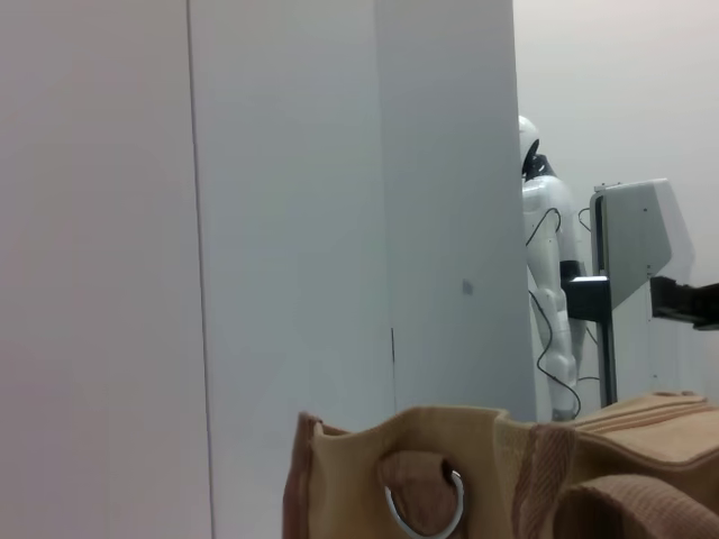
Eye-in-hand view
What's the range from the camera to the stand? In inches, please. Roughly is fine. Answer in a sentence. In this image, the depth of the stand is roughly 83 inches.
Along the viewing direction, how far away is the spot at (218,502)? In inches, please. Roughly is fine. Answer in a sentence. The camera is separated from the spot at (218,502) by 25 inches.
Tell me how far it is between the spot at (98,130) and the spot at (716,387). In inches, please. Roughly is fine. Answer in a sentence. Measured in 3D, the distance from the spot at (98,130) to the spot at (716,387) is 97 inches.
